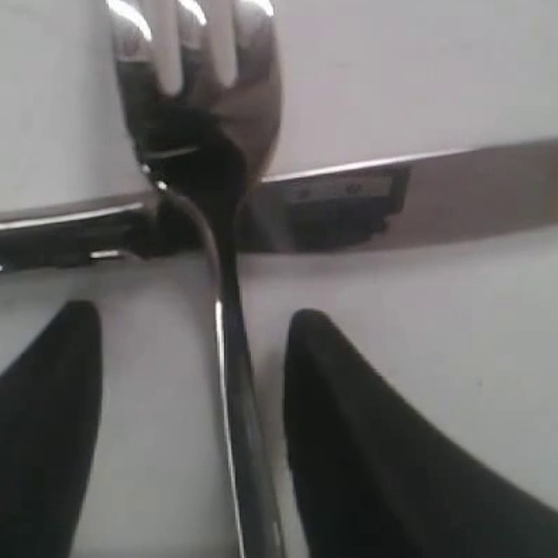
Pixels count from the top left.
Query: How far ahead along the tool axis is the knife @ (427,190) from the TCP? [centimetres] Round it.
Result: The knife @ (427,190) is 1 centimetre ahead.
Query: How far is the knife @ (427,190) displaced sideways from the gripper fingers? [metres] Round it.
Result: For the knife @ (427,190): 0.04 metres to the right.
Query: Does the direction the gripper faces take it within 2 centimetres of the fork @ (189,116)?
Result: no
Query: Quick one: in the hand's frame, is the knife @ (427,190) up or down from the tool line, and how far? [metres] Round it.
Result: The up/down move of the end effector in its own frame that lines it up with the knife @ (427,190) is 0.03 metres up.
